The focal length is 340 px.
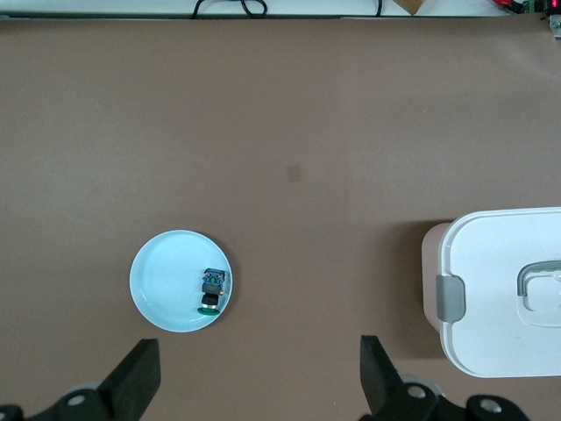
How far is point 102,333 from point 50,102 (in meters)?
0.437

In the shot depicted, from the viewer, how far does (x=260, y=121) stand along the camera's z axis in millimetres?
618

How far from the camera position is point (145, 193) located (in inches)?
24.43

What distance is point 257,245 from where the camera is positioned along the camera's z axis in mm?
623

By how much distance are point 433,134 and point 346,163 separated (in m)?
0.168

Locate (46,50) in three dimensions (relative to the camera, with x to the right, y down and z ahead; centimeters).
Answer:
(-43.2, -29.9, 61.5)

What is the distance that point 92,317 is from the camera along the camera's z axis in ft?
2.054

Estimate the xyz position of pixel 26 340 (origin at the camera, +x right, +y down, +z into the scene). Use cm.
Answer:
(-47.8, 23.5, 62.7)

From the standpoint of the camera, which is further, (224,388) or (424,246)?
(224,388)

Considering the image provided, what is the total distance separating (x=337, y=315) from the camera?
2.052 feet

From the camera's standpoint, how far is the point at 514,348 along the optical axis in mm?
468

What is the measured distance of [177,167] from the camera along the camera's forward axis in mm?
619

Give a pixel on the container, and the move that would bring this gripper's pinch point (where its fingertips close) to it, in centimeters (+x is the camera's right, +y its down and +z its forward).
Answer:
(500, 289), offset (31.1, 4.2, 30.2)

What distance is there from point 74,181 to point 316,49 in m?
0.503

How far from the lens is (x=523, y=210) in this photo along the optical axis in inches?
18.37

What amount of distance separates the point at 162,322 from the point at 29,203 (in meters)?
0.330

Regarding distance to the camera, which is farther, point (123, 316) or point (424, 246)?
point (123, 316)
